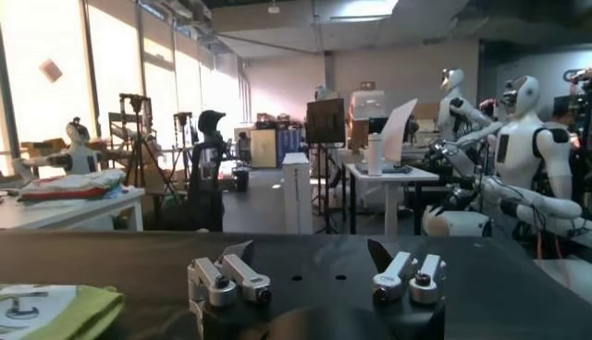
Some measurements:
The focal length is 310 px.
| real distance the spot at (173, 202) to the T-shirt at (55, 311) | 181 cm. |
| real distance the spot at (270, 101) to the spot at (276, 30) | 205 cm. |
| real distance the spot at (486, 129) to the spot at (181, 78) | 647 cm. |
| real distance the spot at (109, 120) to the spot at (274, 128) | 432 cm. |
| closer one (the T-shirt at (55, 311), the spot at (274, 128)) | The T-shirt at (55, 311). |
